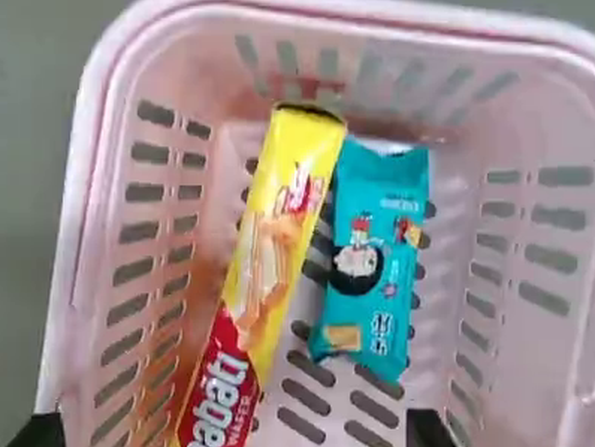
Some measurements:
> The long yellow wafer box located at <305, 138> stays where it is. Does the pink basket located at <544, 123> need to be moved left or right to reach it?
left
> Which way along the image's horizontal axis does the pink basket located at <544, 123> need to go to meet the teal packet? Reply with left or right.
left
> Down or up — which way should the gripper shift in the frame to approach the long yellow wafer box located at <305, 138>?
up
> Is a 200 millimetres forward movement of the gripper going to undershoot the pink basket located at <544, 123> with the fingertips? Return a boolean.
false
